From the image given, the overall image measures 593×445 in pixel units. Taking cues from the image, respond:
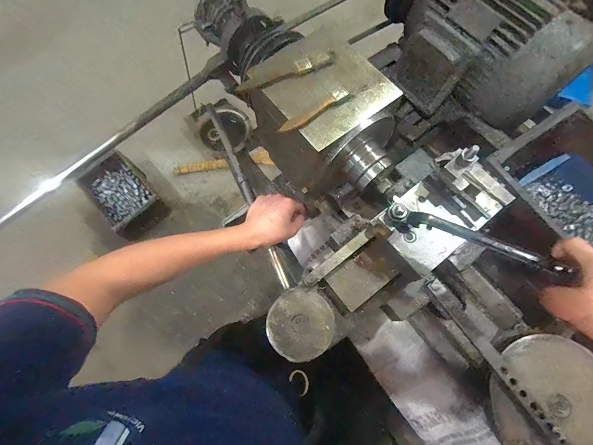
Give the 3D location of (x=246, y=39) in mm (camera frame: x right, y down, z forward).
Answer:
(-90, -329, 514)

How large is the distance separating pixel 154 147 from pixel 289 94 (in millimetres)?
1349

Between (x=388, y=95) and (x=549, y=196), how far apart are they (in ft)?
1.562

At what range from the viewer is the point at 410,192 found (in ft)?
1.526

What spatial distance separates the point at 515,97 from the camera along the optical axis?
50.6 cm

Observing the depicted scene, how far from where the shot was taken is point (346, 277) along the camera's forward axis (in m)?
0.463

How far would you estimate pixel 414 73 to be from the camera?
553mm

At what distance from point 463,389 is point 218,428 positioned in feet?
1.325

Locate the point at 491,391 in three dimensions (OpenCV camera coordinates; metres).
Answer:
(0.290, 0.252, 0.427)

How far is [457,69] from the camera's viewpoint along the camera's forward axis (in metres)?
0.505

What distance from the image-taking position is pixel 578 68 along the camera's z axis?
1.653ft

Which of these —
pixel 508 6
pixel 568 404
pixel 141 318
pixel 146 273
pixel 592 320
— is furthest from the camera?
pixel 141 318

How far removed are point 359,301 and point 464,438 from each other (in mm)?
316

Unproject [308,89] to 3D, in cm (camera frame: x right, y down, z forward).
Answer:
(1.8, -19.1, 41.0)

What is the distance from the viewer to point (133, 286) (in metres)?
0.365

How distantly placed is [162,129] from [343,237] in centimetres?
133.4

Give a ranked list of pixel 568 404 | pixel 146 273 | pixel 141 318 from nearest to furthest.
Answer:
pixel 146 273, pixel 568 404, pixel 141 318

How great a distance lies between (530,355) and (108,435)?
54.2 centimetres

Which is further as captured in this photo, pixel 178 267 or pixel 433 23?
pixel 433 23

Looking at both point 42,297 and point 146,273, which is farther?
point 146,273

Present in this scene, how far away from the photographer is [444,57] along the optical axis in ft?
1.656

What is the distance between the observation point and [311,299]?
0.443 m

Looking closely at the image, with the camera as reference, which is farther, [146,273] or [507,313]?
[507,313]
